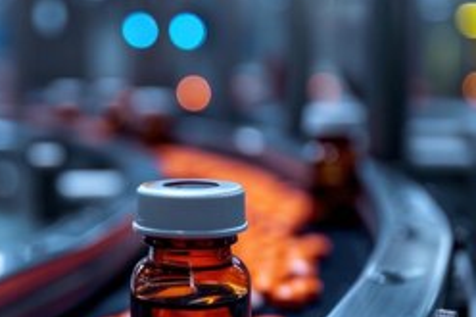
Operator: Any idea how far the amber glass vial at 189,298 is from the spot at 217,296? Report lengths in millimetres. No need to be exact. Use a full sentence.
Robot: Measured point to point, the amber glass vial at 189,298 and the spot at 217,296 are 7 mm apart.
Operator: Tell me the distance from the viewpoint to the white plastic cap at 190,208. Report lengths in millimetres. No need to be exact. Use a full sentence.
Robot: The white plastic cap at 190,208 sits 316 mm from the camera.
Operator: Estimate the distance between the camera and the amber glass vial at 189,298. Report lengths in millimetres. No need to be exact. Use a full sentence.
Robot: The amber glass vial at 189,298 lies at roughly 337 mm from the camera.
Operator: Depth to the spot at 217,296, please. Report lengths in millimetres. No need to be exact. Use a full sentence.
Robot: From the viewpoint of this photo, the spot at 217,296 is 337 mm away.
